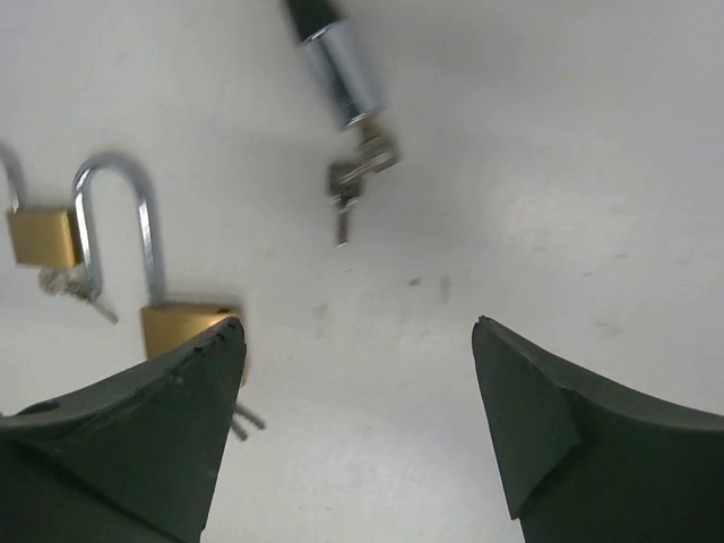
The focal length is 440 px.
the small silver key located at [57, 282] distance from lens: 256 millimeters
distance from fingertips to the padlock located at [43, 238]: 198 millimeters
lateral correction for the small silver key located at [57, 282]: left by 179 millimeters
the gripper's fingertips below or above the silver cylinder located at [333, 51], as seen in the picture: below
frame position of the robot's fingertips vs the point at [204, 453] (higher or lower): higher
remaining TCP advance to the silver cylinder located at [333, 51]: 106 millimeters
